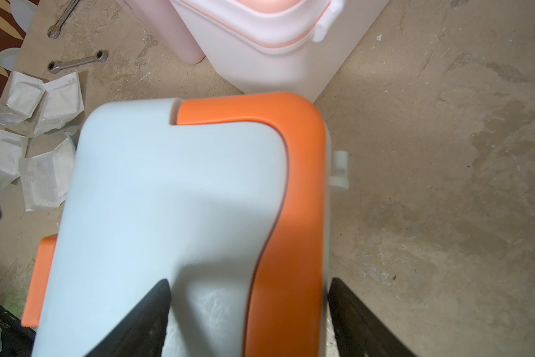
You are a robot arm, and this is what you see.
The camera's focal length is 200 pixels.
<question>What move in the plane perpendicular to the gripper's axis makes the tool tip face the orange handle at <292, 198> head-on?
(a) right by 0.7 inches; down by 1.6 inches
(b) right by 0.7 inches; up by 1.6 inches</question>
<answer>(b)</answer>
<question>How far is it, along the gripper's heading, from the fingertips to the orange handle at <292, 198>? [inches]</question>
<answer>0.5 inches</answer>
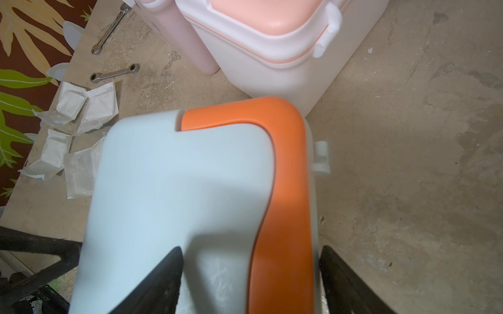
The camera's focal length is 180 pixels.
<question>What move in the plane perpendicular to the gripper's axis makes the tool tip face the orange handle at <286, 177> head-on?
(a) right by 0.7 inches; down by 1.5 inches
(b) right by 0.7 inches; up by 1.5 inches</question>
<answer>(b)</answer>
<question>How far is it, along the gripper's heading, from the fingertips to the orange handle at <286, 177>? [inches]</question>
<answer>0.5 inches</answer>
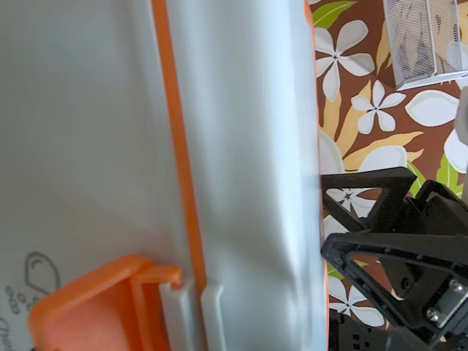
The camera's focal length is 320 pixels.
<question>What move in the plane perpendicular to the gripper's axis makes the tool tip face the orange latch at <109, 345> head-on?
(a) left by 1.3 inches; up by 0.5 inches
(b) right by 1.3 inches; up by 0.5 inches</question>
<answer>(a)</answer>
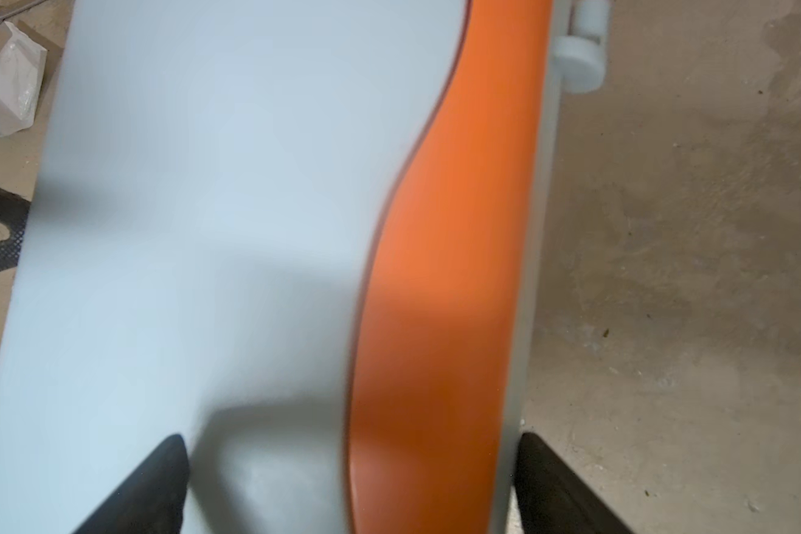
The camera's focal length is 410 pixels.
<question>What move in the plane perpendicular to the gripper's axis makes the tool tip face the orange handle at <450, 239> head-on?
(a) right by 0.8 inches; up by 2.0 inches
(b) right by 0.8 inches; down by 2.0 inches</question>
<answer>(a)</answer>
